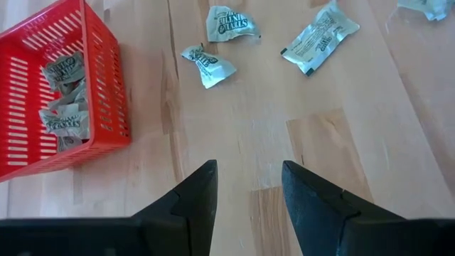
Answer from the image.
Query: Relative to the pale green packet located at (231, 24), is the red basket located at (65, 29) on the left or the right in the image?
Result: left
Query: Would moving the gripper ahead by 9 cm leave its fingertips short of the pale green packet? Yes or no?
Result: yes
